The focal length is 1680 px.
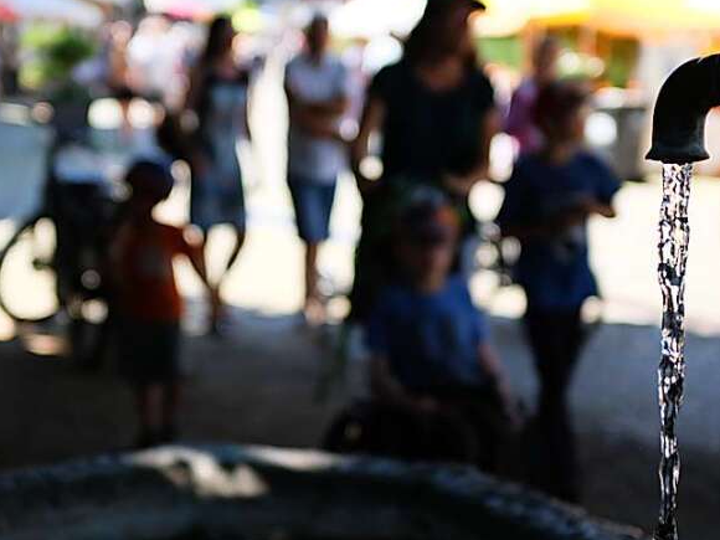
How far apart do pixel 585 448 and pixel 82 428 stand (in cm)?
193

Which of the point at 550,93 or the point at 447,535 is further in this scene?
the point at 550,93

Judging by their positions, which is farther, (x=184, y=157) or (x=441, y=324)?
(x=184, y=157)

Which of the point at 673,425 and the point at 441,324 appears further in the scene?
the point at 441,324

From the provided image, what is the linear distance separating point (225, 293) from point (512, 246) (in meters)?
1.84

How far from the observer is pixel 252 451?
13.5 ft

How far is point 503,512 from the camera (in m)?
3.63

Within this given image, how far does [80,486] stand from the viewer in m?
3.83

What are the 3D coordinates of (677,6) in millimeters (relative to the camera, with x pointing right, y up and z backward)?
(3166, 2627, -16792)

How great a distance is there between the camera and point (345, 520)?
3936 millimetres

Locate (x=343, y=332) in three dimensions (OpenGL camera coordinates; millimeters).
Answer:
(-68, -252, -6802)

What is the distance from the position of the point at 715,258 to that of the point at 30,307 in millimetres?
5675

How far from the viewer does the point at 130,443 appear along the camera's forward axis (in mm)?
6220

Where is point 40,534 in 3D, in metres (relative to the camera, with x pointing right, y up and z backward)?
(-0.72, -0.59, -3.75)

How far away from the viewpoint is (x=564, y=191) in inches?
220

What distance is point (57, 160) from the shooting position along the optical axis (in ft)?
28.1

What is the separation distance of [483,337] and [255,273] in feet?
20.4

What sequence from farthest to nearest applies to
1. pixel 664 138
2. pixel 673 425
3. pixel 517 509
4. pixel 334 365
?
pixel 334 365 → pixel 517 509 → pixel 673 425 → pixel 664 138

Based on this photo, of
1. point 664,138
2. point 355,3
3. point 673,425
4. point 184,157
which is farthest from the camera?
point 355,3

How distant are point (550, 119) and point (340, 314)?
13.1 feet

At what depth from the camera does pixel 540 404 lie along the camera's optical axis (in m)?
5.38

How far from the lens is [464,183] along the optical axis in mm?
6189

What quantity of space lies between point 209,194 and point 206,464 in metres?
5.19
